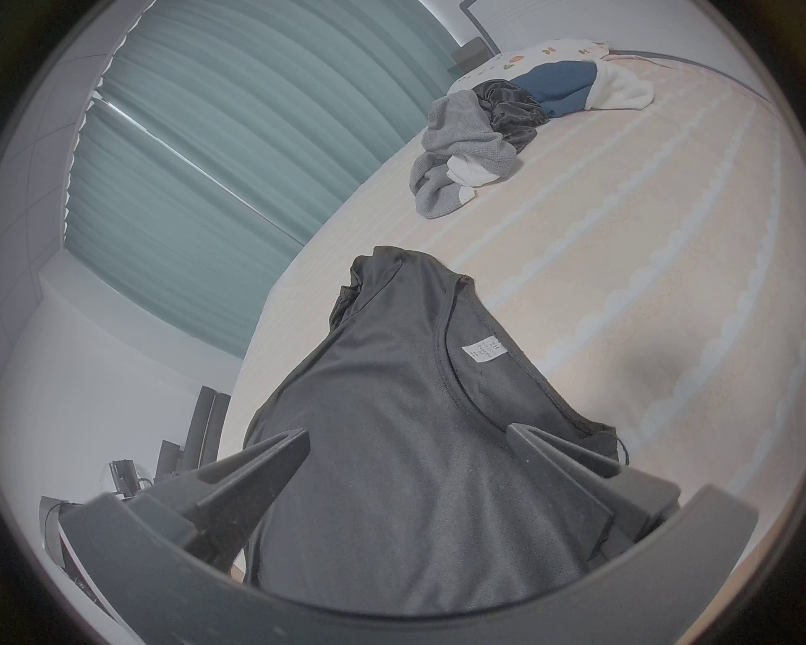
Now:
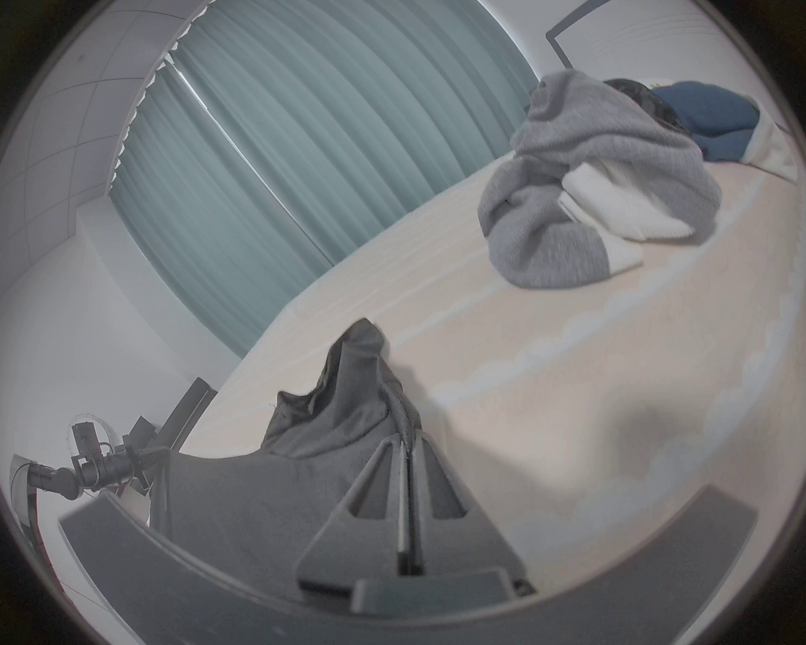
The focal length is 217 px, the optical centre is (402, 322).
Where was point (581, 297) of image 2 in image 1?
[451, 216]
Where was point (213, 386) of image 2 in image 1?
[218, 390]
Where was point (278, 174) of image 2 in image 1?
[233, 175]
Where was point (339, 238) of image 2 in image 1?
[302, 219]
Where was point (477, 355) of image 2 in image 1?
[416, 247]
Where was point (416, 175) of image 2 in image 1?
[360, 148]
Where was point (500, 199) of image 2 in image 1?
[419, 177]
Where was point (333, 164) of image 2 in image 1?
[283, 154]
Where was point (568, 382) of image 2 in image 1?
[444, 243]
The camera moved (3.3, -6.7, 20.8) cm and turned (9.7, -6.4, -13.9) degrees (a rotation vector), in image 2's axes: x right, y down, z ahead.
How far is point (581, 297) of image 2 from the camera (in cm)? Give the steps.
Same point in image 1: (451, 216)
Lens distortion: too large to triangulate
Depth ≈ 10.5 cm
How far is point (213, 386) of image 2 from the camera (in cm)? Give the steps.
Same point in image 1: (218, 390)
Lens distortion: too large to triangulate
Depth ≈ 168.0 cm
